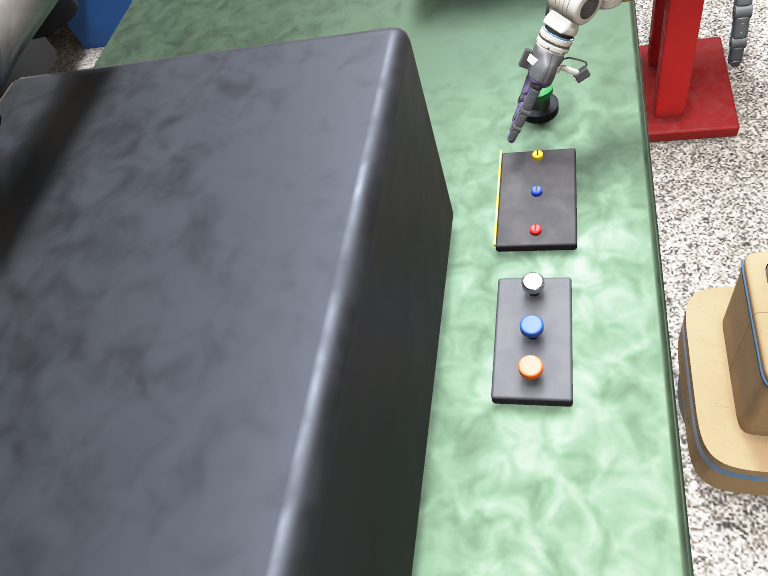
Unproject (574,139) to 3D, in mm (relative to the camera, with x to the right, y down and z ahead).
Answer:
(373, -291, 1225)

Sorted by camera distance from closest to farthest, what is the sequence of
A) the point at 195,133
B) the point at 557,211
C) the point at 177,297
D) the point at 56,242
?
the point at 177,297 → the point at 56,242 → the point at 195,133 → the point at 557,211

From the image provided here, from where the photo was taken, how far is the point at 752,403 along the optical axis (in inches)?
54.03

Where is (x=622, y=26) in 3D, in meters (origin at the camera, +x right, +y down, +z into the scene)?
(0.522, -0.573, 1.370)

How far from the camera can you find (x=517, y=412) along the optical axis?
0.95 meters

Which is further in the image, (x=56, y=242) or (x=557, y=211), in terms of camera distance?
(x=557, y=211)

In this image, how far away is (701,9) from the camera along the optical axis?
189.5 cm

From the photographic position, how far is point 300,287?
648mm

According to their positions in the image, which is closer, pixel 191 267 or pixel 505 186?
pixel 191 267

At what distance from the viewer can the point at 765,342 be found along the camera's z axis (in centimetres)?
129.4

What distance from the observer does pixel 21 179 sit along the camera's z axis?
0.88 metres

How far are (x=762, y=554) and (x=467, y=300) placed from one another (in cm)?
106.8

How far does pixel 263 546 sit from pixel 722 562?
143.4 cm

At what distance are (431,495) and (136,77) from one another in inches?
30.31

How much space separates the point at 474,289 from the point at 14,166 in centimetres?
74.0

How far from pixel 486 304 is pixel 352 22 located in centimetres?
95.7

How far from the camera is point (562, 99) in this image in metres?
1.29

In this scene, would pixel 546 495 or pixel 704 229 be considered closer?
pixel 546 495

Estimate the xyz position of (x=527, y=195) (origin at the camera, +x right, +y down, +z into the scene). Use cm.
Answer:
(26.4, -17.0, 115.2)

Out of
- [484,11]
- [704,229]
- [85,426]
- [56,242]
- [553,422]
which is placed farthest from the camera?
[704,229]

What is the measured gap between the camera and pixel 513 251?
1113 millimetres

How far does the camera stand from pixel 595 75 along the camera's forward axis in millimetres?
1308

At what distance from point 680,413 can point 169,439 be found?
154.4 centimetres
